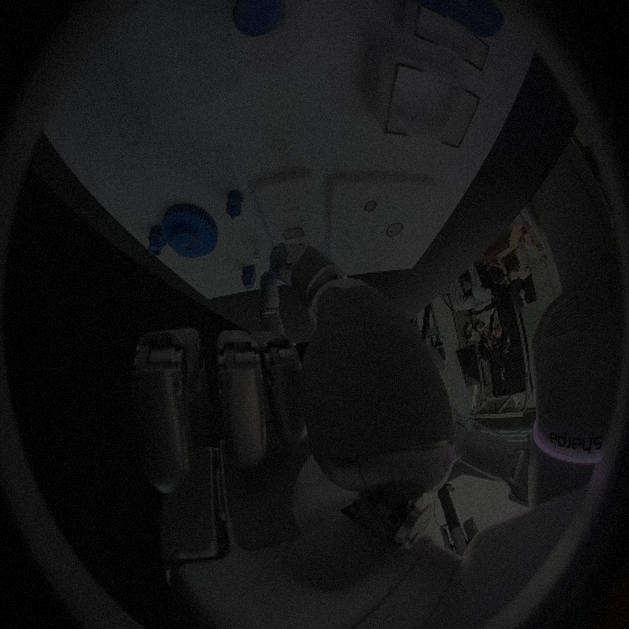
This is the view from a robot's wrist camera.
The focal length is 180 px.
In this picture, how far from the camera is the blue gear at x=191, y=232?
139 millimetres
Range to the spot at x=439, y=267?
304 millimetres
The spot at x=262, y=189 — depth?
135 millimetres
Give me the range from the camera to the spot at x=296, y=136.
102 millimetres
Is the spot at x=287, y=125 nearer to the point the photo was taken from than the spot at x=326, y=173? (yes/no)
yes
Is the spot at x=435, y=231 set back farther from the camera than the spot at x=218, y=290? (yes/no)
no
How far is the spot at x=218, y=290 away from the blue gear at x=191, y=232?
135 millimetres
